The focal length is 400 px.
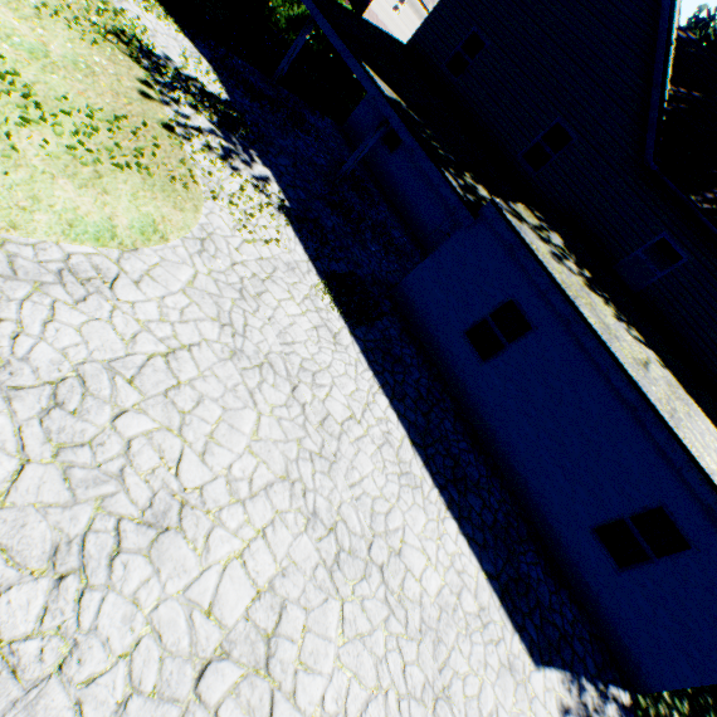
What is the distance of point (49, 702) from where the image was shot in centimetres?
290

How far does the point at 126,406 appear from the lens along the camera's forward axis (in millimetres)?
4384

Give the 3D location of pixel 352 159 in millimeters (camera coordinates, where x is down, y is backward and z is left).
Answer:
(-6120, -12183, 158)

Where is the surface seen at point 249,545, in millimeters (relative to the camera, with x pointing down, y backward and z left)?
(2017, -4452, 1170)

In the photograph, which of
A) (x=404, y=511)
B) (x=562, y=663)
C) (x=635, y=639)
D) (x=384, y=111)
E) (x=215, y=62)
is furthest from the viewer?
(x=215, y=62)

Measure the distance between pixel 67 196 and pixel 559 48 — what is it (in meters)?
14.9

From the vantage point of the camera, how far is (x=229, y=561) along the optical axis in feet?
13.8

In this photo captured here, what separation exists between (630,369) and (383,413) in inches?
198

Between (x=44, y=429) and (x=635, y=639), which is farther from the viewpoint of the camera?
(x=635, y=639)

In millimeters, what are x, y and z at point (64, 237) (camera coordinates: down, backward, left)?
(-1501, -5033, 3614)

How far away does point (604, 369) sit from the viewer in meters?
8.02

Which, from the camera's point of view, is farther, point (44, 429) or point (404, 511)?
point (404, 511)

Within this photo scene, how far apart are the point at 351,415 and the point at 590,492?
551 cm

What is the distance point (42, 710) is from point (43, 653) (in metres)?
0.33

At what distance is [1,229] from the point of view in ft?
14.9

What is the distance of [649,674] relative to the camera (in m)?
7.93

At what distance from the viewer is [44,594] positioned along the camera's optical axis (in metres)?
3.18

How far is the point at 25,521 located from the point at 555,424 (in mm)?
8781

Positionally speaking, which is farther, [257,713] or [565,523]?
[565,523]

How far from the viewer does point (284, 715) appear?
380 cm

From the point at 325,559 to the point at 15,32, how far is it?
9412 millimetres

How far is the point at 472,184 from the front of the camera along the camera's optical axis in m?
10.5

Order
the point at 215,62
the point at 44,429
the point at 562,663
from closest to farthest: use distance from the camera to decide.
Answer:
the point at 44,429 < the point at 562,663 < the point at 215,62
